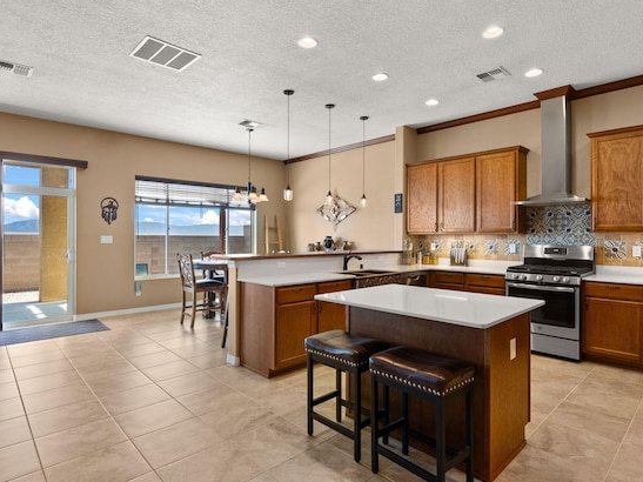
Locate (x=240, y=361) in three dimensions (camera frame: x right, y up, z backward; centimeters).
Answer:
(-83, -124, -400)

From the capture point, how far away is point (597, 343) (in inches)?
150

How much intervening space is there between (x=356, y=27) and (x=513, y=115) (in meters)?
2.94

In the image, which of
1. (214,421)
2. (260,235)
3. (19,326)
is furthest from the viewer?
(260,235)

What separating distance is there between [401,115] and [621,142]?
267 centimetres

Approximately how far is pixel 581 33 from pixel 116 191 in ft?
21.5

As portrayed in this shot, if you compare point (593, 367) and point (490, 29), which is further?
point (593, 367)

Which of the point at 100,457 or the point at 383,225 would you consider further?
the point at 383,225

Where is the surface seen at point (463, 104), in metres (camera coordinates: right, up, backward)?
(1.86, 1.79, -4.96)

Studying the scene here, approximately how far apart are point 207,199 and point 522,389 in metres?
6.68

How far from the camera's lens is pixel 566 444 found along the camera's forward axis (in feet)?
7.76

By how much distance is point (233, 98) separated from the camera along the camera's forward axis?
4862 mm

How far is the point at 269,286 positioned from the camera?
3.59m

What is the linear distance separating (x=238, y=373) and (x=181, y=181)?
4.56 metres

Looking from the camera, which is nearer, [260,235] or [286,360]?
[286,360]

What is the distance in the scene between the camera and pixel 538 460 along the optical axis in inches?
87.0

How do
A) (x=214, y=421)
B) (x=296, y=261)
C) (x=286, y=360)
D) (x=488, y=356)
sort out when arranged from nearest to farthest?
(x=488, y=356), (x=214, y=421), (x=286, y=360), (x=296, y=261)

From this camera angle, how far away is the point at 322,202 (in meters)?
7.90

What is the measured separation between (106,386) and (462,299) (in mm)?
3138

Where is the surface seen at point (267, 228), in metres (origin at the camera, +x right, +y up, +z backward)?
(-1.16, 0.27, -8.44)

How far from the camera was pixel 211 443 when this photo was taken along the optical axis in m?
2.51

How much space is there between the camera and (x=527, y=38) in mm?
3277

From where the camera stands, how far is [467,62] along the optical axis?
379 centimetres
